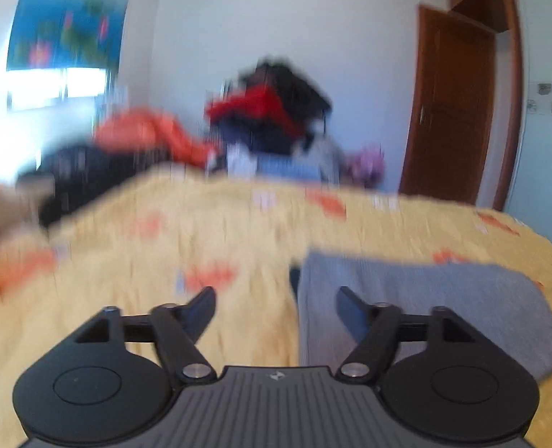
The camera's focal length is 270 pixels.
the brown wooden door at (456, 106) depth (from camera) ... 1918mm
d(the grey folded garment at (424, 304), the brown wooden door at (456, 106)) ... 2504mm
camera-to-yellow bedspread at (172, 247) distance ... 390mm
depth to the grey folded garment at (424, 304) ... 305mm
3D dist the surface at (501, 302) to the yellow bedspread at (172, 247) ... 527mm
